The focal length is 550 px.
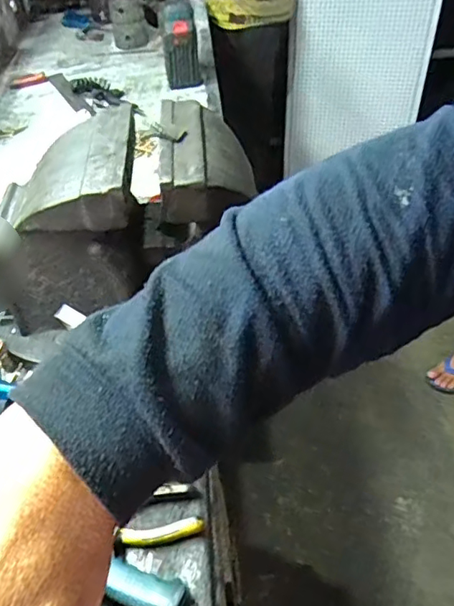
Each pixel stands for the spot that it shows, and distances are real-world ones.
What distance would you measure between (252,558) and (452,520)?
1.684ft

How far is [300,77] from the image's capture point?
82.22 inches

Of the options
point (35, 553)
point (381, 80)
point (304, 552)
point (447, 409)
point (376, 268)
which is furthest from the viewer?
point (381, 80)

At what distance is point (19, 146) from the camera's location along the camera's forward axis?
1166 mm

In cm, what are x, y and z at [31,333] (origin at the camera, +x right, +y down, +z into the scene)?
(-27.0, 4.2, 74.1)

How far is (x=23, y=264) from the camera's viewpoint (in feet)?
2.18

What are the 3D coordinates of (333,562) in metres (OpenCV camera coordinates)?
(0.256, 0.628, 1.351)

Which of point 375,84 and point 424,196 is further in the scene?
point 375,84

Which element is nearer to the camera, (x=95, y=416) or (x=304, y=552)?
(x=95, y=416)

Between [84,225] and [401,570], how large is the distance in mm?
1184

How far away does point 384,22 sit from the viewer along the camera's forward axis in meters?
1.97

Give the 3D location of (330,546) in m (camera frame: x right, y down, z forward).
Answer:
(0.252, 0.601, 1.377)

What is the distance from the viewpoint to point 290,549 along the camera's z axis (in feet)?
4.46

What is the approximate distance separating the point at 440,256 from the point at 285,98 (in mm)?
2115

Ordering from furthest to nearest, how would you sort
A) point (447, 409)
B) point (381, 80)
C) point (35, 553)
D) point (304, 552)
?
point (381, 80), point (447, 409), point (304, 552), point (35, 553)

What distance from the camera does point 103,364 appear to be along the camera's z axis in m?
0.21

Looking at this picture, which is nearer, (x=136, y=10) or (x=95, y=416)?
(x=95, y=416)

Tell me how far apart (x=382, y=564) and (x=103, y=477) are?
1353 millimetres

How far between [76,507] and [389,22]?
7.095 ft

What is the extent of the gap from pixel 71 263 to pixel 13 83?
0.90 m

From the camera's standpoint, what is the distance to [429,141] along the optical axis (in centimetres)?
24.6

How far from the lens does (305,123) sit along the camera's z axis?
2244 millimetres

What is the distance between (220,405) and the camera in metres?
0.22
